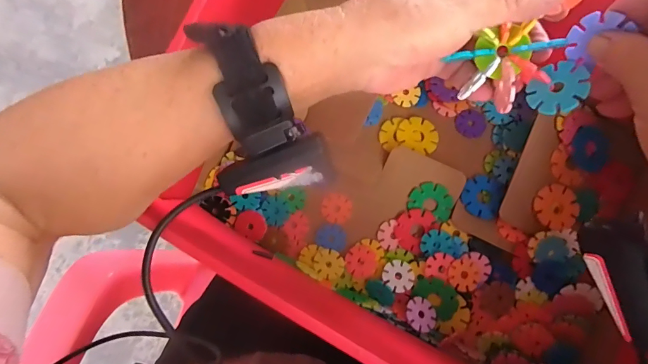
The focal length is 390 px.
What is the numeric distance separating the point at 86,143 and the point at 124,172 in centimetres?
2.2

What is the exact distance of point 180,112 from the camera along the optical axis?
0.203m

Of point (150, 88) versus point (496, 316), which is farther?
point (496, 316)

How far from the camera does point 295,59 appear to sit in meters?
0.200

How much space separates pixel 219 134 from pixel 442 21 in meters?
0.132

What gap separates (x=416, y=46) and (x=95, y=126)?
0.546 feet

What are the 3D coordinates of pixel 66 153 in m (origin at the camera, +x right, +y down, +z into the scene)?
(-0.126, -0.014, 0.191)

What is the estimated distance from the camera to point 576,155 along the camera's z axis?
0.377 m

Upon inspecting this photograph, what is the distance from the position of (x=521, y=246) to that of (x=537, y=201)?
1.80 inches

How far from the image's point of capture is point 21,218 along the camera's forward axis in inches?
7.84

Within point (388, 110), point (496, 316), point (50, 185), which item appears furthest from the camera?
point (388, 110)

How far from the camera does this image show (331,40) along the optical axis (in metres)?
0.199

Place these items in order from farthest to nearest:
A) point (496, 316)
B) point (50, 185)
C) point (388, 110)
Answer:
point (388, 110) > point (496, 316) > point (50, 185)

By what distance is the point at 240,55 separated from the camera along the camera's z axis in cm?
19.3

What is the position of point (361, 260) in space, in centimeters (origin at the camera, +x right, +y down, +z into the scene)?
(3.7, 7.8, 39.2)

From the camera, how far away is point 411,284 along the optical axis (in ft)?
1.249

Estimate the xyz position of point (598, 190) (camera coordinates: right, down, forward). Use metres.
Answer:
(0.267, 0.008, 0.381)

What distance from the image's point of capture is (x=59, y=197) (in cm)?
19.7

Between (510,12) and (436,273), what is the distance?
0.815 ft

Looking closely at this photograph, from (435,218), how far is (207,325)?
0.383 metres

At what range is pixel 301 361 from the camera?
42.2cm

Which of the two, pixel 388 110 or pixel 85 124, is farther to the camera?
pixel 388 110
